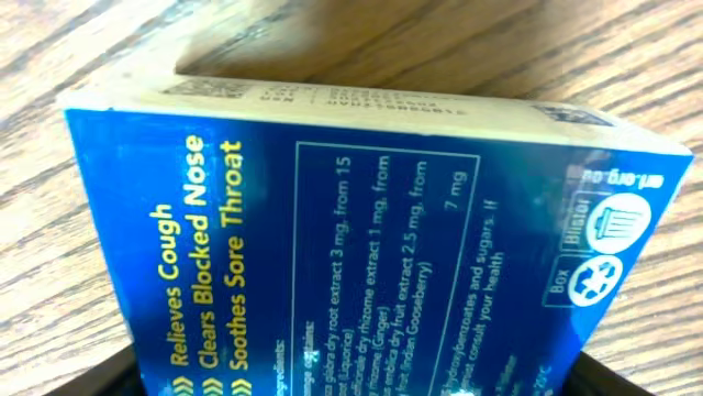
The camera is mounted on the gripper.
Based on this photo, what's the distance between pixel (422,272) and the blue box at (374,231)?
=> 0.010 meters
